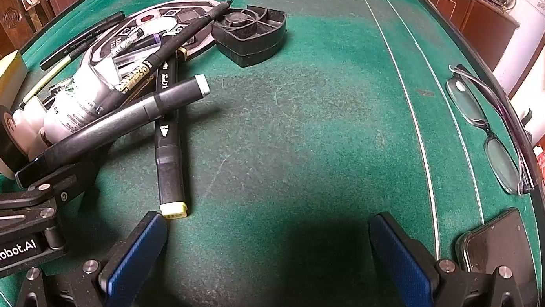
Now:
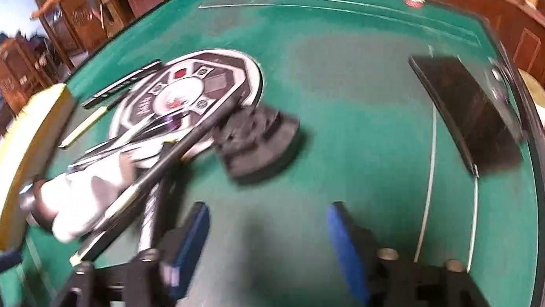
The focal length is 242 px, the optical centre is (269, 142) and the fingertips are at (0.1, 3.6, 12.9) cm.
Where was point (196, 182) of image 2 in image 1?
[197, 71]
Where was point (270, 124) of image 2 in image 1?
[263, 14]
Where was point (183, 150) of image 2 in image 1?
[185, 41]
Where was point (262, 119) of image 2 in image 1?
[254, 13]
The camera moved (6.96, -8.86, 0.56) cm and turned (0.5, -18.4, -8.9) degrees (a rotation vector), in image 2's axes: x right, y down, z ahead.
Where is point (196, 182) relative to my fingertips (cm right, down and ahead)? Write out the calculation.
Same point in image 1: (197, 71)
Lens distortion: small
Corrected for the turn = (197, 71) rotated by (-0.5, 18.4, 8.9) degrees = (288, 72)
Shift in y = 72 - 182 = -110 px
Pixels from centre = 72 - 142 = -70 px
Depth = (focal length * move down - pixels from centre * move ahead) / shift = (242 * (-8.86) - (-70) * 0.56) / (-110) = (-2144.12 - (-39.2)) / (-110) = -2104.92 / (-110) = 19.1 cm
Right of the camera: about -6.0 cm
Down from the camera: about 3.3 cm
Offset = (right, down, depth) - fingertips = (-6.0, 3.3, 19.1) - (0.1, 3.6, 12.9) = (-6.1, -0.3, 6.2) cm
Is that point where the fingertips would close? no
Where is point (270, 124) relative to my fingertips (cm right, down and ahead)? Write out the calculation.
Same point in image 1: (263, 14)
Lens distortion: too large to triangulate
Depth by eye: about 16.9 cm
Right of the camera = (x - centre x) * depth / focal length = (270 - 269) * 16.9 / 242 = 0.1 cm
Down from the camera = (y - centre y) * depth / focal length = (124 - 142) * 16.9 / 242 = -1.3 cm
Offset = (right, down, depth) - fingertips = (0.1, -1.3, 16.9) - (0.1, 3.6, 12.9) = (0.0, -4.9, 4.0) cm
Is that point where the fingertips would close? no
